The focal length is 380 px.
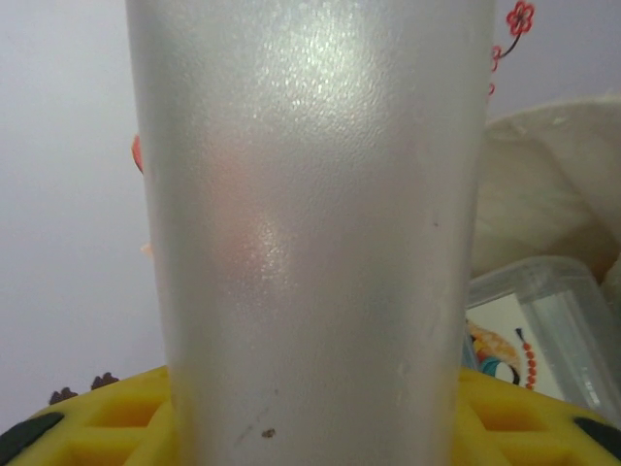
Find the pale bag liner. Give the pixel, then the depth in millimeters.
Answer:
(554, 165), 200 millimeters

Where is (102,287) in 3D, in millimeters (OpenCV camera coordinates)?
(-145, 38, 264)

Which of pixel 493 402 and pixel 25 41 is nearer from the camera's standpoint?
pixel 493 402

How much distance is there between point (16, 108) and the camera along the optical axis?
21.5 cm

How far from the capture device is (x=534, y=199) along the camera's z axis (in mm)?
231

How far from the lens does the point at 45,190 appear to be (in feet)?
0.768

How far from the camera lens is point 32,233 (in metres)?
0.241

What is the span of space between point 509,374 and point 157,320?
23.4cm

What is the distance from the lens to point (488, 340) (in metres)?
0.161

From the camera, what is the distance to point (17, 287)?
25.1 centimetres

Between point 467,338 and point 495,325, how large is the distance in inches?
0.59

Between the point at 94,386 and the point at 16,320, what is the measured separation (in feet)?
0.245

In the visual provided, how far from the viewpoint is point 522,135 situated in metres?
0.192

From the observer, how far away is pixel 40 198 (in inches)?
9.25

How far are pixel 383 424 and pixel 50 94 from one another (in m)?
0.250

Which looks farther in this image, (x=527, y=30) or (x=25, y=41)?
(x=527, y=30)

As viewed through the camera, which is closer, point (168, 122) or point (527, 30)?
point (168, 122)

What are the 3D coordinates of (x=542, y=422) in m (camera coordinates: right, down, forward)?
(0.040, 0.032, 0.064)
